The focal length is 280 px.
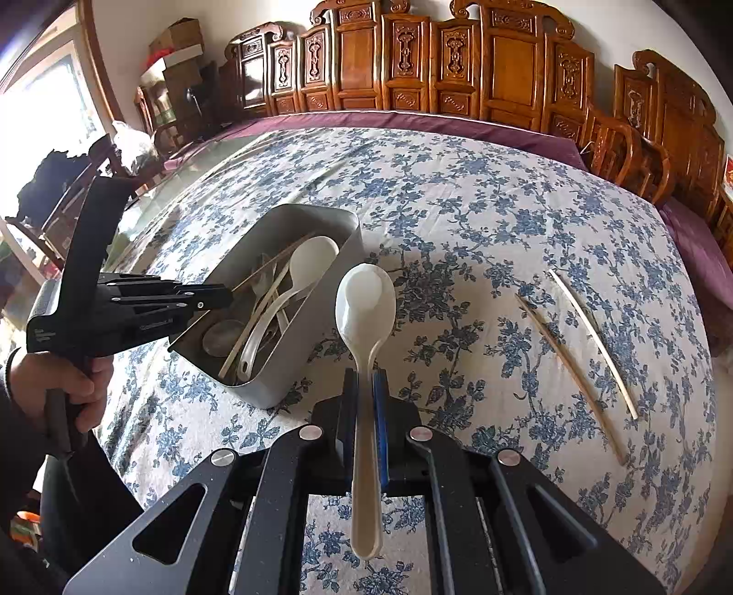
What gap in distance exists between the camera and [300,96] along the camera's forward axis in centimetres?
117.9

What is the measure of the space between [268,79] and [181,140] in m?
0.661

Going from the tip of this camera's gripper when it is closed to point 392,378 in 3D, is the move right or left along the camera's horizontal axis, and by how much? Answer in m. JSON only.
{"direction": "right", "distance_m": 0.022}

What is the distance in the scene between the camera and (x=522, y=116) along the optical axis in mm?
817

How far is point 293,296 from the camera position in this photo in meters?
0.269

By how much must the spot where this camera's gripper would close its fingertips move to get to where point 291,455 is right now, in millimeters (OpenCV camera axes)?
(-21, 4, -60)

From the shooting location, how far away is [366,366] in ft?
0.405

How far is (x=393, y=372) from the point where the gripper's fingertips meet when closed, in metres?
0.108

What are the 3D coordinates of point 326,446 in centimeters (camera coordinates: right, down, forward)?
(-1.2, 4.2, 7.8)

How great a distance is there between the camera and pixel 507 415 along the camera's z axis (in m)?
0.196

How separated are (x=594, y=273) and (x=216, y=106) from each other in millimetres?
2089

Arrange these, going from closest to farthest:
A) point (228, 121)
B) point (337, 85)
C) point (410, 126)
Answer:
point (410, 126)
point (337, 85)
point (228, 121)

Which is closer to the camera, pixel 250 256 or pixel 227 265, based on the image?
pixel 227 265

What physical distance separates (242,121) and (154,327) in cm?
185.8

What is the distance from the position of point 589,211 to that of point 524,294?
0.263 meters

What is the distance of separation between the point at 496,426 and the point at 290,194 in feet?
1.424

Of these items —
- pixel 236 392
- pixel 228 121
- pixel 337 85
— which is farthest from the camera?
pixel 228 121

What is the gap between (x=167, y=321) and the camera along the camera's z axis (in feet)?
0.472

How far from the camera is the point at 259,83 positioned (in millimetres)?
1204

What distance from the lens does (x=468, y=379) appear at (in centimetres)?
22.1

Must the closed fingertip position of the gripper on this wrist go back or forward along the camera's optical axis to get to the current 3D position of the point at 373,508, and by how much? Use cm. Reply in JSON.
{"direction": "back", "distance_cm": 5.3}

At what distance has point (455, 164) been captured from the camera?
43.5 centimetres

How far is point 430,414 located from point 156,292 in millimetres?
252

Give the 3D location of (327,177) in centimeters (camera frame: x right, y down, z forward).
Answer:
(-6.4, -22.6, 44.7)

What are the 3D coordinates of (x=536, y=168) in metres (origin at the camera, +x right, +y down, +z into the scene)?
(0.332, -0.272, 0.423)

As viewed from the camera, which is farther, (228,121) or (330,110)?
(228,121)

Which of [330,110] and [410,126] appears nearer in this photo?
[410,126]
